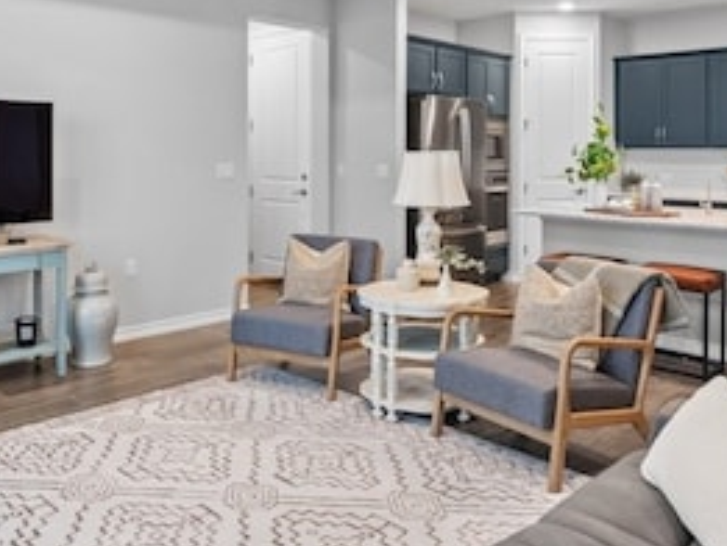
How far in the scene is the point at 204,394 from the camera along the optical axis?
4143 millimetres

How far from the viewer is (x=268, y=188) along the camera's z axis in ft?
24.2

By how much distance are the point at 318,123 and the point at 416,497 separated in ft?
13.5

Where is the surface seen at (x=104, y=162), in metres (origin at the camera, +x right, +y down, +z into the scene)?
(-1.73, -0.73, 4.89)

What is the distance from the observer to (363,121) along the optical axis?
21.2 feet

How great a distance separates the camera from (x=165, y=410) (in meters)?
3.88

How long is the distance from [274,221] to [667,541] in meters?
5.74

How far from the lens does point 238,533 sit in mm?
2777

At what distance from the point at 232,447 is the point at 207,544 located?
0.81 m

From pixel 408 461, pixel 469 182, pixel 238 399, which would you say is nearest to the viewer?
pixel 408 461

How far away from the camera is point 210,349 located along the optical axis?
5.01 m

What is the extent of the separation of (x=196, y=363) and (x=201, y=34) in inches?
93.6

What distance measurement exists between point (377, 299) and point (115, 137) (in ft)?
7.40

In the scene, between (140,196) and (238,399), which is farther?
(140,196)

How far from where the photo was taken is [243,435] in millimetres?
3623

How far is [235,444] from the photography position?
11.6 feet

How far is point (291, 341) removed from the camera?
4139 mm

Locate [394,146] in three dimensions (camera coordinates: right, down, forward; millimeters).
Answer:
(223, -1065, 6297)

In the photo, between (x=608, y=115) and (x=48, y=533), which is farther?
(x=608, y=115)

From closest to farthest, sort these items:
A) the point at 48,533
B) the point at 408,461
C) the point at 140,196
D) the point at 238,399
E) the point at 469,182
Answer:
1. the point at 48,533
2. the point at 408,461
3. the point at 238,399
4. the point at 140,196
5. the point at 469,182

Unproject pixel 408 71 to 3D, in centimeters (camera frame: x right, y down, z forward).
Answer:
(37, -180, 669)

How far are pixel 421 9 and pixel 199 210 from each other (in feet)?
11.1

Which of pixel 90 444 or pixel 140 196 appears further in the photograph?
pixel 140 196
